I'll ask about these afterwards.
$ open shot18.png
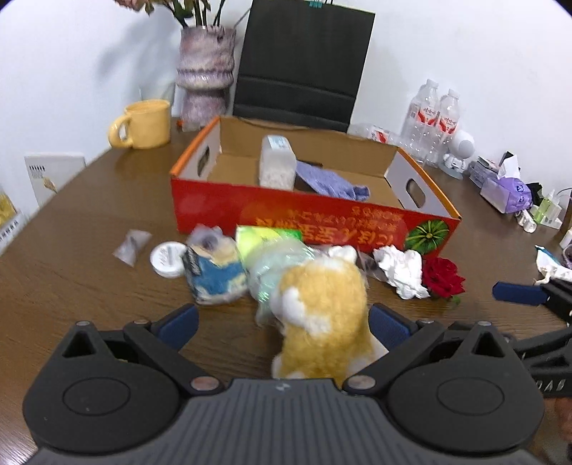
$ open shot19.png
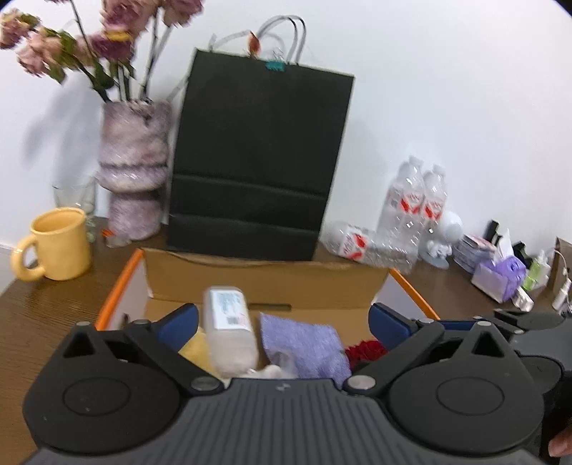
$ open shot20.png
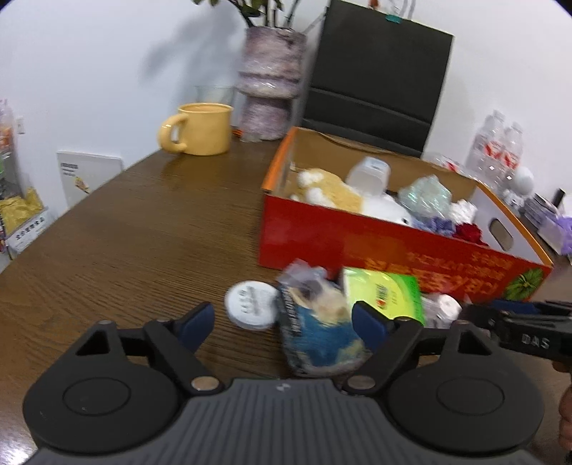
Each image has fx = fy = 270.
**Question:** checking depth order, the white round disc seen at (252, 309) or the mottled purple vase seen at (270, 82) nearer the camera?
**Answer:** Pretty sure it's the white round disc.

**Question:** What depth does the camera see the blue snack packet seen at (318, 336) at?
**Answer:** Maybe 16.0 cm.

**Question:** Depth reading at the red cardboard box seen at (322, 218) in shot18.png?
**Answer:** 26.7 cm from the camera.

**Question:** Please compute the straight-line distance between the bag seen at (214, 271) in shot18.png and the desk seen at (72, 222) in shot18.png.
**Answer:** approx 22.1 cm

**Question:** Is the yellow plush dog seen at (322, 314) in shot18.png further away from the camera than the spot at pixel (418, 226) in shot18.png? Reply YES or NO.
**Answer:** NO

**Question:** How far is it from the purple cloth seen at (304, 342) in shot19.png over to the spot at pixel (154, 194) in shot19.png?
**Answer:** The distance is about 34.7 cm.

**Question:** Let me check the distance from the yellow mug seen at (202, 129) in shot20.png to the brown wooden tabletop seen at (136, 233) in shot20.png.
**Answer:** approx 22.9 cm

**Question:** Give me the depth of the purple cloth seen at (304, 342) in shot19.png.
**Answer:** The depth is 27.8 cm.

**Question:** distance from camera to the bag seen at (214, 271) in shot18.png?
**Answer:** 22.7 cm or so.

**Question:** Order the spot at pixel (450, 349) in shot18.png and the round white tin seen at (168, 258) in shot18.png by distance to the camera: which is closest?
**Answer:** The spot at pixel (450, 349) in shot18.png, I think.

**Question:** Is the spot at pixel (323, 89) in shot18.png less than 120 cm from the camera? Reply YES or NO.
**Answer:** YES

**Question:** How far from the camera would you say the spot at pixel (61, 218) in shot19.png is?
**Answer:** Approximately 31.1 cm.

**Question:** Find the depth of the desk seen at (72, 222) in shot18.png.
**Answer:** Somewhere near 26.5 cm.

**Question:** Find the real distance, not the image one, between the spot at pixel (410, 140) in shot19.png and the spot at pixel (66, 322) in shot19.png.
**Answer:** My estimate is 68.0 cm.

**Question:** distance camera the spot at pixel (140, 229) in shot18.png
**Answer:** Roughly 27.9 cm from the viewpoint.

